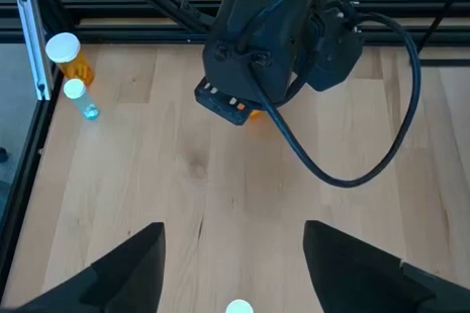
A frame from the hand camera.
how much further forward from the gripper tips to the bottle at (75, 92)
A) 33.3 cm
B) 23.8 cm
C) 17.0 cm
D) 12.1 cm
A

does the tool need to go right to center on the white cap at (64, 45)
A) Yes
B) No
B

How far left/right must the TCP travel to sit in line with the bottle at (75, 92)?
A) right 18.3 cm
B) left 18.3 cm
B

Where does the white cap at (64, 45) lie vertically with respect to the gripper's line of approach, according to the wrist camera?
A) up 7.1 cm
B) down 7.1 cm
A

How far should the end effector advance along its axis to be level with the white cap at (64, 45)?
A) 15.9 cm
B) 24.4 cm
C) 37.4 cm
D) 10.4 cm
C

